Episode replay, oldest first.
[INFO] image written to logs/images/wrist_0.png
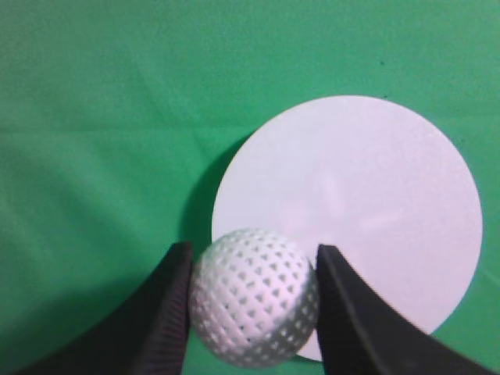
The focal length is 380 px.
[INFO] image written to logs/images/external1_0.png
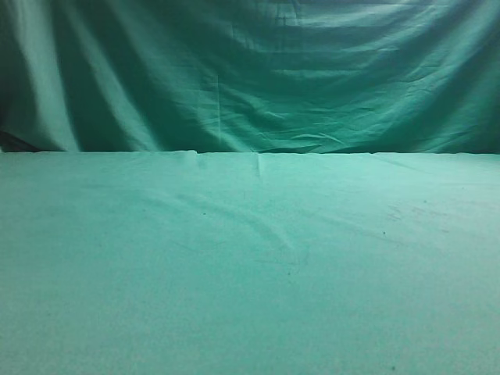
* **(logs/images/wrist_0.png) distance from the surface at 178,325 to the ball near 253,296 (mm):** 19
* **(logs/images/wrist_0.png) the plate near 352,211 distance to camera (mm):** 174
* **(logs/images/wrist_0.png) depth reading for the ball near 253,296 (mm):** 95
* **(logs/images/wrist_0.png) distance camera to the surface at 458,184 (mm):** 170
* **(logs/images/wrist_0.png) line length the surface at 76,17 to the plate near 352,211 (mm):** 172
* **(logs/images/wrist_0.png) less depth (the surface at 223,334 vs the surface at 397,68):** surface at 223,334
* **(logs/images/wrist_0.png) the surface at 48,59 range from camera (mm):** 206
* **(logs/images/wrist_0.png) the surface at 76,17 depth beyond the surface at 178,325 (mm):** 113
